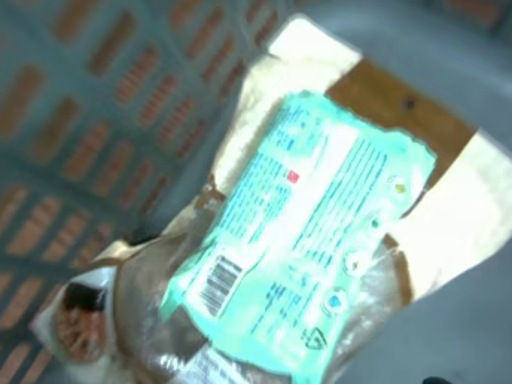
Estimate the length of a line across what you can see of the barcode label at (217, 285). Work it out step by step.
Actual size ≈ 2.3 cm
Edges: (205, 309), (231, 260)
Size in the image = √((231 − 205)² + (309 − 260)²) = 55 px
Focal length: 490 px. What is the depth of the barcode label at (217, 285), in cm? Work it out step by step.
Distance = focal length × actual size / size in the image = 490 × 2.3 / 55 = 20.5 cm
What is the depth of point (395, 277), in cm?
22.2
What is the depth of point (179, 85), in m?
0.214
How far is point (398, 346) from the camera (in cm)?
23.7
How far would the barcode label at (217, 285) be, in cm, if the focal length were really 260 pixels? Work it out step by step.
Distance = focal length × actual size / size in the image = 260 × 2.3 / 55 = 10.9 cm
